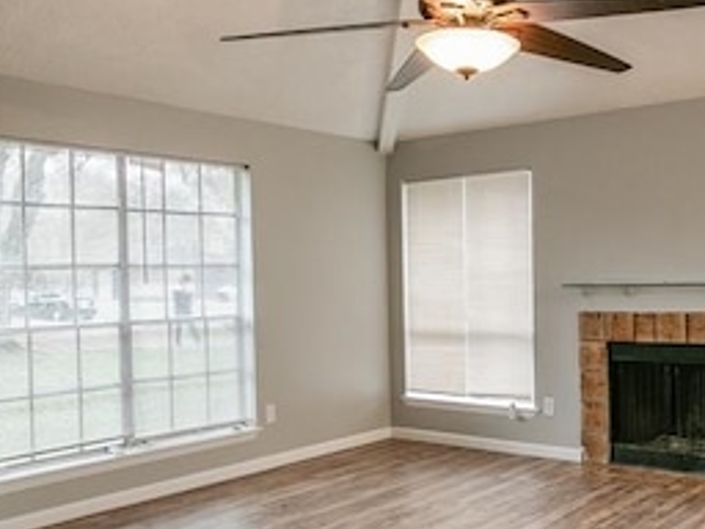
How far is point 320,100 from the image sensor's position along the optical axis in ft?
18.6

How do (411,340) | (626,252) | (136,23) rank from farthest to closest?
(411,340) > (626,252) > (136,23)

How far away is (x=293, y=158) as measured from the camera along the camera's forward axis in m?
5.93

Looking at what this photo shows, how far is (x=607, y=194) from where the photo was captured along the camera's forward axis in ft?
17.6

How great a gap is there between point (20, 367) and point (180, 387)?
1.03m

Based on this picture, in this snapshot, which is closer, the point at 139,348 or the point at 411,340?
the point at 139,348

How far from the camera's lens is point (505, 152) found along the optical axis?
5.88 m

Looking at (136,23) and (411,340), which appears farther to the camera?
(411,340)

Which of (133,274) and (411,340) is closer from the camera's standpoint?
(133,274)

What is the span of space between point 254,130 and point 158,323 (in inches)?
58.8

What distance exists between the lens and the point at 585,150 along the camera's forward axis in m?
5.46

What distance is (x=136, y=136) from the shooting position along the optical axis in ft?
16.6

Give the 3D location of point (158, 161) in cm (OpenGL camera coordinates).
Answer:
(-120, 66, -524)

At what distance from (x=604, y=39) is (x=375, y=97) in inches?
71.4

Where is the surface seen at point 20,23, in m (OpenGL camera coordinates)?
(-1.62, 1.20, -4.18)

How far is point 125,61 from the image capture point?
468 cm

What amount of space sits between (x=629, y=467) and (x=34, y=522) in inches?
145

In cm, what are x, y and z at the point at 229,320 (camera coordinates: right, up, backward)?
(-82, -40, -564)

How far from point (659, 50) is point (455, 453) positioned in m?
3.19

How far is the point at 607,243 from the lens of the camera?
536cm

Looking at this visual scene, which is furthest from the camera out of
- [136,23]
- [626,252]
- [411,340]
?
[411,340]

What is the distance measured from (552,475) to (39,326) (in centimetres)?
329

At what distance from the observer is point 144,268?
5177 millimetres
